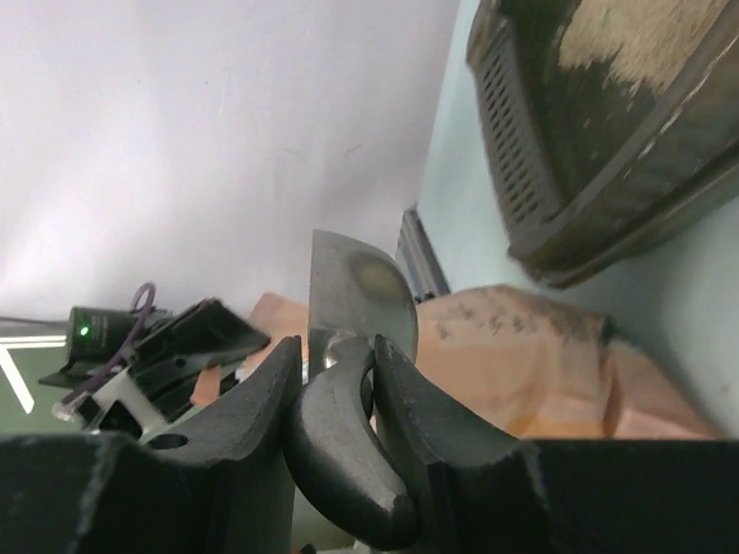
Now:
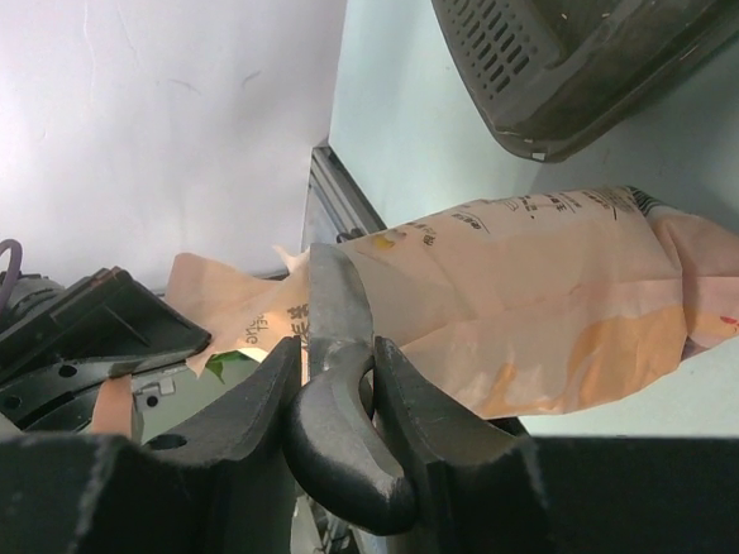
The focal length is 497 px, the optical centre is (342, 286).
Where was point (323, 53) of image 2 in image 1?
[419, 131]
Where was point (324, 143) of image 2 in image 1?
[414, 208]
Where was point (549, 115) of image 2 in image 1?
[544, 257]
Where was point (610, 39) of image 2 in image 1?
[577, 215]
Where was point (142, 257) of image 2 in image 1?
[246, 291]
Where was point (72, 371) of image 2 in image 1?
moved
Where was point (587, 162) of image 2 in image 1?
[605, 284]
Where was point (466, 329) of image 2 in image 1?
hidden
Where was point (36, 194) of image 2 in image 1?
[169, 233]
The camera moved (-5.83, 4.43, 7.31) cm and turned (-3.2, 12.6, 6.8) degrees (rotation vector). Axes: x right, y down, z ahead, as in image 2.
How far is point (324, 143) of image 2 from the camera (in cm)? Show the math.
Same point in image 1: (414, 208)
Lens distortion: small
With the camera's turn undone = (414, 208) rotated by (3.2, -12.6, -6.8) degrees = (293, 178)
Parallax in y = 178 - 143 = 35 px
Pixels from centre = 178 - 286 = -108 px
Depth = (focal length · move down - pixels from centre · move ahead) / parallax = (497 · 4.43 - (-108) · 7.31) / 35 = (2201.71 - (-789.48)) / 35 = 2991.19 / 35 = 85.5 cm
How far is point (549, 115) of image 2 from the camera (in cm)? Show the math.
Same point in image 1: (544, 257)
Lens distortion: small
With the camera's turn undone = (544, 257) rotated by (3.2, -12.6, -6.8) degrees = (420, 215)
Parallax in x = 420 - 549 = -129 px
Pixels from centre = 420 - 342 = 78 px
Depth = (focal length · move right - pixels from centre · move ahead) / parallax = (497 · (-5.83) - 78 · 7.31) / (-129) = (-2897.51 - 570.18) / (-129) = -3467.69 / (-129) = 26.9 cm
